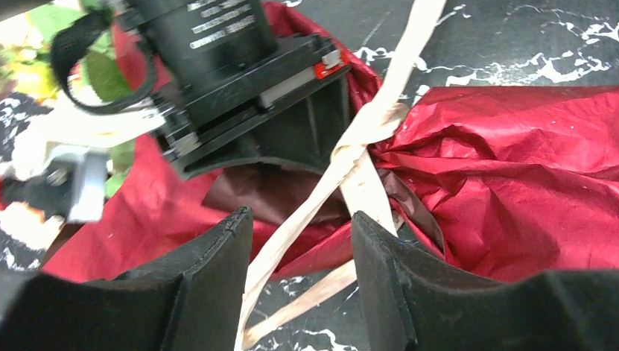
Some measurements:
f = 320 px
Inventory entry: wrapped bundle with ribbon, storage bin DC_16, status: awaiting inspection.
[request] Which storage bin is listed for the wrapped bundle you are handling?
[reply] Storage bin DC_16
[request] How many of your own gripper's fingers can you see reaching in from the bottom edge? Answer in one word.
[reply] Two
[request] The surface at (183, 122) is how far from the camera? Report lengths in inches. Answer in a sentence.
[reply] The range from the camera to the surface at (183, 122) is 5.0 inches.
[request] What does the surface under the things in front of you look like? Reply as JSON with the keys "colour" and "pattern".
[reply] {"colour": "dark grey or black", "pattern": "white marble-like veins"}
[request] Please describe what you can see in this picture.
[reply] A pale ribbon is tied around crinkled red wrapping material on a dark veined surface, with a black mechanical device over it and my two dark gripper fingers at the bottom edge.
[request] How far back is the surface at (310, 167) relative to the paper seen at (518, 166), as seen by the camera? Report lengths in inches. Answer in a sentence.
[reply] Behind the paper seen at (518, 166), at a greater camera distance, sits the surface at (310, 167), by 2.2 inches.
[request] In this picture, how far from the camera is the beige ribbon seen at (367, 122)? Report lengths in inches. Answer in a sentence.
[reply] The camera depth at the beige ribbon seen at (367, 122) is 7.2 inches.
